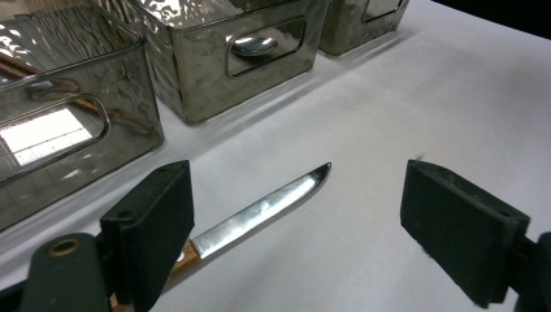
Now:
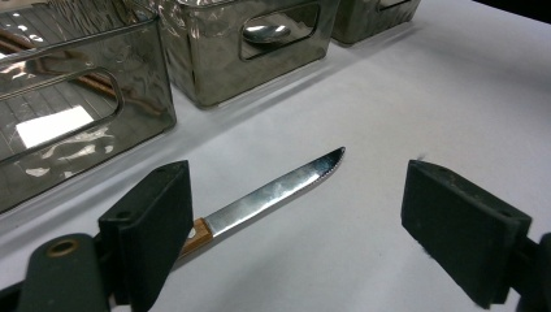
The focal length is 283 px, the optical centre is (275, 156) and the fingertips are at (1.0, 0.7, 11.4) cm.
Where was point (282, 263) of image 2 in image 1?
[270, 282]
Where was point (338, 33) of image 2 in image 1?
[325, 44]
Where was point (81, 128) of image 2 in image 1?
[68, 151]
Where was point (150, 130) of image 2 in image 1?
[137, 149]
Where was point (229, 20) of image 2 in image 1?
[216, 39]
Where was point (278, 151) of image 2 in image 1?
[266, 167]
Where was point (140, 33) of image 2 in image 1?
[126, 57]
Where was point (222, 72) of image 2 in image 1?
[210, 88]
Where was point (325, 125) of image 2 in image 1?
[312, 139]
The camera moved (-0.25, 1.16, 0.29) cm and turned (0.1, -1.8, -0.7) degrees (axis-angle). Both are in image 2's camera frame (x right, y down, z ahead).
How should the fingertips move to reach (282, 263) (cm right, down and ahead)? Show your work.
Same point in image 1: (270, 282)
Lens distortion: small
Without the rotation = (270, 282) rotated by (-0.1, 1.8, 0.7) degrees = (277, 283)
Disparity in y = 283 - 263 = 20 px
Pixels from centre = 283 - 156 = 127 px
Depth = (focal length * move down - pixels from centre * move ahead) / disparity = (283 * 1.16 - 127 * 0.29) / 20 = (328.28 - 36.83) / 20 = 291.45 / 20 = 14.6 cm
Right of the camera = (x - centre x) * depth / focal length = (282 - 275) * 14.6 / 283 = 0.4 cm
Down from the camera = (y - centre y) * depth / focal length = (263 - 156) * 14.6 / 283 = 5.5 cm
From the fingertips = (right, down, depth) - fingertips = (0.4, 5.5, 14.6) - (1.0, 0.7, 11.4) = (-0.6, 4.8, 3.2) cm
Would the fingertips close on that exact spot? no
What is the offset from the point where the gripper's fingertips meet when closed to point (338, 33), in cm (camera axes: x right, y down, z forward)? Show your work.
Same point in image 1: (325, 44)
Lens distortion: small
Without the rotation = (325, 44) rotated by (-0.1, 1.8, 0.7) degrees = (336, 45)
Disparity in y = 45 - 33 = 12 px
Pixels from centre = 45 - 156 = -111 px
Depth = (focal length * move down - pixels from centre * move ahead) / disparity = (283 * 1.16 - (-111) * 0.29) / 12 = (328.28 - (-32.19)) / 12 = 360.47 / 12 = 30.0 cm
Right of the camera ~ 6.7 cm
Down from the camera ~ -13.2 cm
From the fingertips = (right, down, depth) - fingertips = (6.7, -13.2, 30.0) - (1.0, 0.7, 11.4) = (5.7, -13.9, 18.6) cm
Would the fingertips close on that exact spot? no
